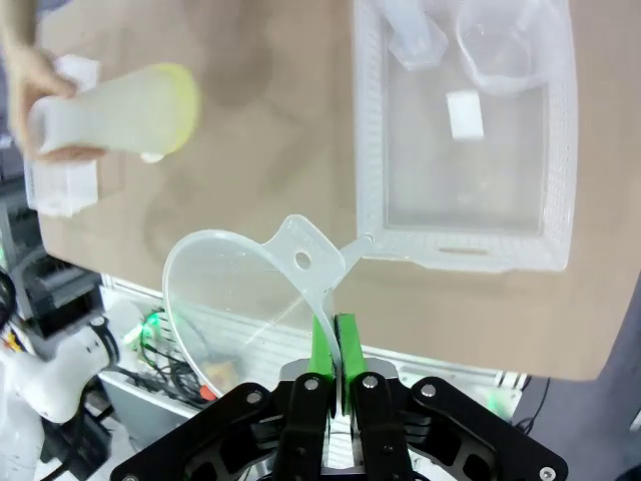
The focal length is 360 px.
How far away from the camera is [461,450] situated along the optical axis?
0.084 m

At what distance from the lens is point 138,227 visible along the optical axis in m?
0.581

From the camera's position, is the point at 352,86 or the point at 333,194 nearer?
the point at 352,86

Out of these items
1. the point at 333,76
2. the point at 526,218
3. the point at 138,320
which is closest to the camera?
the point at 526,218

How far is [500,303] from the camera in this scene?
403 millimetres

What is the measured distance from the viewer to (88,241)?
0.653m

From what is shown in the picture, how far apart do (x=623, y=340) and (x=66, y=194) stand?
1.962m

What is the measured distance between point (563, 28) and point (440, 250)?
0.284 meters

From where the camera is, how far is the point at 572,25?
0.280m

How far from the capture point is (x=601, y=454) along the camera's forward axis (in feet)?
4.167

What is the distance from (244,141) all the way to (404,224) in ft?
0.765

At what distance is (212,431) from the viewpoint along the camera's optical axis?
0.084 m

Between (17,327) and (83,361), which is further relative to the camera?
(17,327)

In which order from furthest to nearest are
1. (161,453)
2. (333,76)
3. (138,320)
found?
(138,320) > (333,76) > (161,453)

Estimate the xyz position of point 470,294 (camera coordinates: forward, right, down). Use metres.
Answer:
(0.414, 0.180, 0.058)

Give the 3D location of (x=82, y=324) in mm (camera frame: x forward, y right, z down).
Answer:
(2295, -1821, 589)

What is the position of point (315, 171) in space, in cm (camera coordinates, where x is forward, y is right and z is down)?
(44.0, -0.8, -9.2)

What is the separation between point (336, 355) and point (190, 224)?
0.469 metres

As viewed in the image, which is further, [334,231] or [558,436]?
[558,436]

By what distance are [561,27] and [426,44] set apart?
0.163 meters

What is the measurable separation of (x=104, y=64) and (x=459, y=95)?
58.6 centimetres

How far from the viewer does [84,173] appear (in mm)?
559

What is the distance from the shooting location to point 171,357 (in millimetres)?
854
